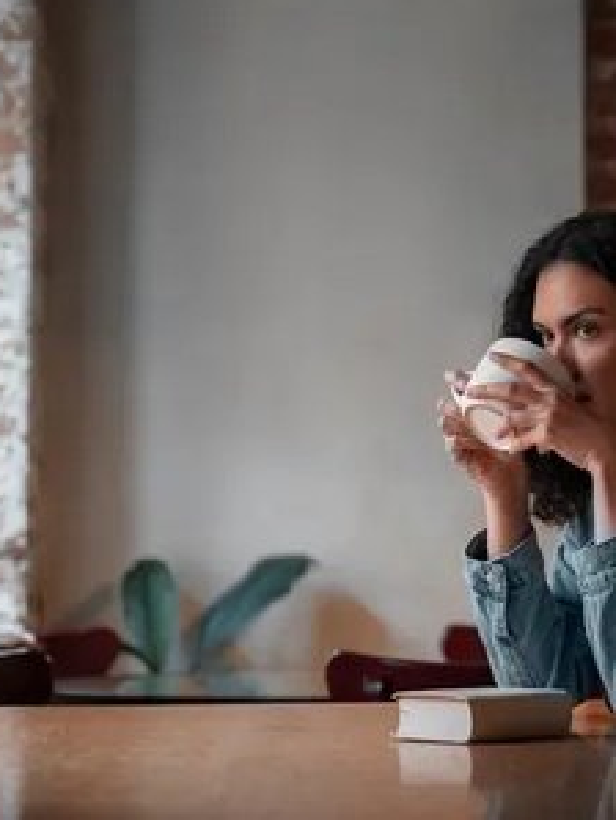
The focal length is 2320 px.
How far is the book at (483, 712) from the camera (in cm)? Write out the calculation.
Endpoints: (396, 715), (572, 715)
Actual span ≈ 20.6 cm
Span in pixels = 572 − 396 = 176 px
Depth = focal length × actual span / span in pixels = 2320 × 20.6 / 176 = 271.5 cm
